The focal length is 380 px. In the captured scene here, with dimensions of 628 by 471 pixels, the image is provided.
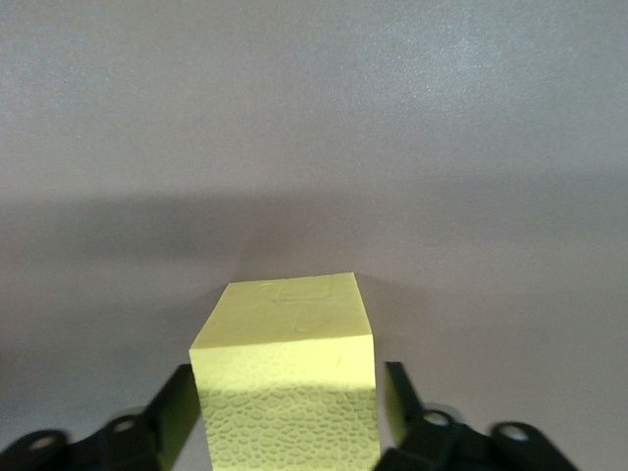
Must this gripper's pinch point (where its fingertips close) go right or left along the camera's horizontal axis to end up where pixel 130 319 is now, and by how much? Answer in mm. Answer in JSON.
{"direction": "left", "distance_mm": 80}

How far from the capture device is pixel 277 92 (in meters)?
0.160

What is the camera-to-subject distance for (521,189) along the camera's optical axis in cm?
17.2

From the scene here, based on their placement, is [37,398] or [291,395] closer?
[291,395]

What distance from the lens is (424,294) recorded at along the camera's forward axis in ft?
0.602

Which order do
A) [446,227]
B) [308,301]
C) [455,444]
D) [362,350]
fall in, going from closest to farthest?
[455,444], [362,350], [308,301], [446,227]

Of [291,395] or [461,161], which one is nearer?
[291,395]

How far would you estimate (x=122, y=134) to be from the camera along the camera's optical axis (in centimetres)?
16.3

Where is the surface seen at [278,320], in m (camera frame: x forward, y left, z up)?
(0.137, 0.014, -0.030)

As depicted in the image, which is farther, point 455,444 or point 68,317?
point 68,317

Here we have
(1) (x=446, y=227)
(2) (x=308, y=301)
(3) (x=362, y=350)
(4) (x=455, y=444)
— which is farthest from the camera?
(1) (x=446, y=227)

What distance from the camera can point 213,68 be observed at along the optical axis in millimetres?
158

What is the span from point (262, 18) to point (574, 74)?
0.438 feet

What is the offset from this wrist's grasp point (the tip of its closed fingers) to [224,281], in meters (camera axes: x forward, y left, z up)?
(0.016, 0.033, 0.039)

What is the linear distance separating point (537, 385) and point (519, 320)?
0.040 m

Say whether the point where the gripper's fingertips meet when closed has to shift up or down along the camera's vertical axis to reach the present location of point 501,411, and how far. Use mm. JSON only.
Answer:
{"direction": "down", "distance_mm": 33}

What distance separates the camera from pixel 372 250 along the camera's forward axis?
17.8cm

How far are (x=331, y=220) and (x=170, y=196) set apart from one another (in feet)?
0.240

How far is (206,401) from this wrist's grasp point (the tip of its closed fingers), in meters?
0.047

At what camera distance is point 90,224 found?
0.173m

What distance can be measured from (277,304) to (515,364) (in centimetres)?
13.1

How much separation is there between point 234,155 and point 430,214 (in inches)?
3.63

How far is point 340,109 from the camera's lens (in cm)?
16.2

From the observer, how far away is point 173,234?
0.174m

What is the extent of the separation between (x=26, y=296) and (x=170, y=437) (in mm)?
115

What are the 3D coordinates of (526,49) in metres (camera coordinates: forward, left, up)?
(0.157, -0.088, 0.079)

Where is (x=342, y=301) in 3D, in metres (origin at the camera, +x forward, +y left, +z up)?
(0.149, -0.010, -0.025)
